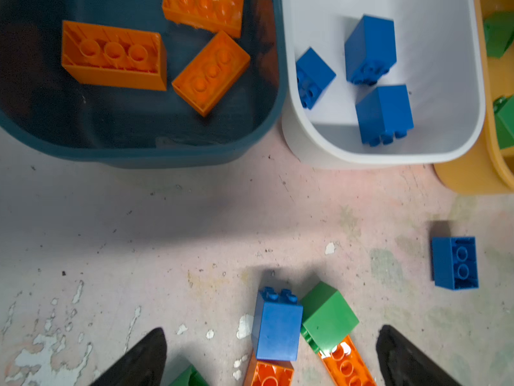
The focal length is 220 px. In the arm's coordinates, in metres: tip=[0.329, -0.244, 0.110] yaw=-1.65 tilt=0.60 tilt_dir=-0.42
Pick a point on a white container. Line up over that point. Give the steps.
White container: at (438, 66)
Where the gripper would land: (243, 280)
Gap right in the image ≈ 0.173 m
Gap up in the image ≈ 0.182 m
Image right, in the arm's axes = (cos(yaw), sin(yaw)) = (cos(-1.65), sin(-1.65)) = (-0.079, -0.997)
Image up, in the arm's axes = (-sin(yaw), cos(yaw)) = (0.997, -0.079)
Move = gap right · image right + gap up · image up = 0.173 · (-0.079, -0.997) + 0.182 · (0.997, -0.079) = (0.168, -0.187) m
Goal = tip + move = (0.329, -0.244) + (0.168, -0.187) = (0.497, -0.431) m
Distance to move = √(0.168² + (-0.187)²) = 0.251 m
Lined up already (within 0.02 m)? 0.251 ≥ 0.02, so no
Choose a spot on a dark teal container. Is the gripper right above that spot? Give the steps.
Dark teal container: at (123, 127)
Where the gripper would land: (243, 280)
Gap right in the image ≈ -0.099 m
Gap up in the image ≈ 0.119 m
Image right, in the arm's axes = (cos(yaw), sin(yaw)) = (cos(-1.65), sin(-1.65)) = (-0.079, -0.997)
Image up, in the arm's axes = (-sin(yaw), cos(yaw)) = (0.997, -0.079)
Move = gap right · image right + gap up · image up = -0.099 · (-0.079, -0.997) + 0.119 · (0.997, -0.079) = (0.126, 0.089) m
Goal = tip + move = (0.329, -0.244) + (0.126, 0.089) = (0.455, -0.155) m
Distance to move = √(0.126² + 0.089²) = 0.154 m
Lined up (within 0.02 m)? 0.154 ≥ 0.02, so no
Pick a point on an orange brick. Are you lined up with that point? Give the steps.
Orange brick: at (115, 57)
Where the gripper would land: (243, 280)
Gap right in the image ≈ -0.100 m
Gap up in the image ≈ 0.163 m
Image right, in the arm's axes = (cos(yaw), sin(yaw)) = (cos(-1.65), sin(-1.65)) = (-0.079, -0.997)
Image up, in the arm's axes = (-sin(yaw), cos(yaw)) = (0.997, -0.079)
Move = gap right · image right + gap up · image up = -0.100 · (-0.079, -0.997) + 0.163 · (0.997, -0.079) = (0.170, 0.087) m
Goal = tip + move = (0.329, -0.244) + (0.170, 0.087) = (0.499, -0.157) m
Distance to move = √(0.170² + 0.087²) = 0.191 m
Lined up (within 0.02 m)? 0.191 ≥ 0.02, so no
